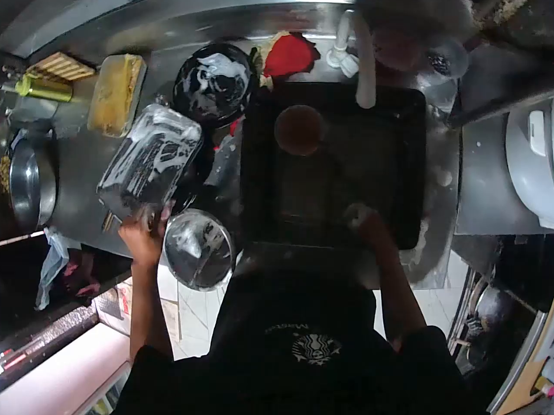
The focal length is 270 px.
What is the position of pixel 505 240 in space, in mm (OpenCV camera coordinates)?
(901, 156, 769)

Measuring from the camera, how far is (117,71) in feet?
2.028

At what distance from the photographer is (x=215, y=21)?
1.964 ft

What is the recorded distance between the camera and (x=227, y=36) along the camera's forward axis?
24.06 inches

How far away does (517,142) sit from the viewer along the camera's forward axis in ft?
1.425

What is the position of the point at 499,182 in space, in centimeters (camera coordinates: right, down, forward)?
(62.5, -5.7, 55.7)

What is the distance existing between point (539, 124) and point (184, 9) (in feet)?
2.973

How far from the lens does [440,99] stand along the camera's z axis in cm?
53.2

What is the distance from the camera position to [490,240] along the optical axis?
849 mm

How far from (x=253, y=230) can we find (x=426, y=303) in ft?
4.026

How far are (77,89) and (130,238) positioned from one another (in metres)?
0.700

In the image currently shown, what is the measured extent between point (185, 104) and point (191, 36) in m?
0.232

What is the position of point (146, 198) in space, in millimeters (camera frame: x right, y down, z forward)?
(-288, -16, 537)

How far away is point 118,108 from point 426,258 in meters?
0.954

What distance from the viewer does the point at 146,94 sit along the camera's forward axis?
2.238ft

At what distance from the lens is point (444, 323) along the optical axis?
1410mm

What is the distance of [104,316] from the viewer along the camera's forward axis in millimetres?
1847
